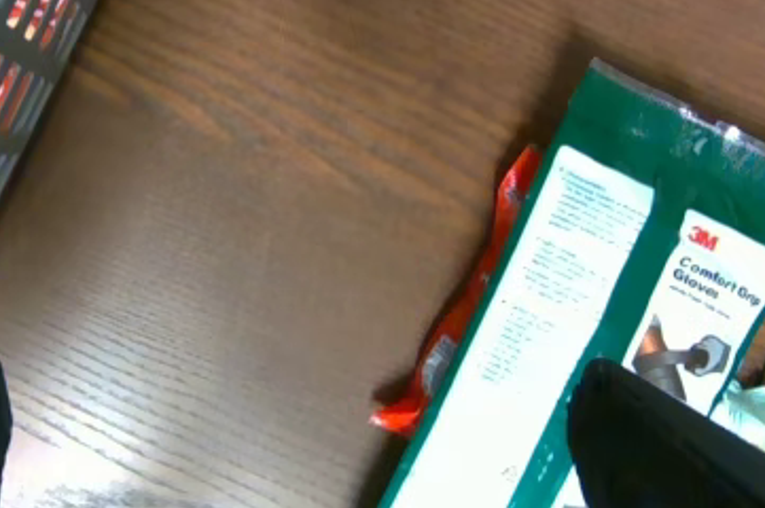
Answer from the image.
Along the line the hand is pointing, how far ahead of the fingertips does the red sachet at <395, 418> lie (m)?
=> Close to 0.189 m.
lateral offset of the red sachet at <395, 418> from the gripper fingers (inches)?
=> From here, 2.3 in right.
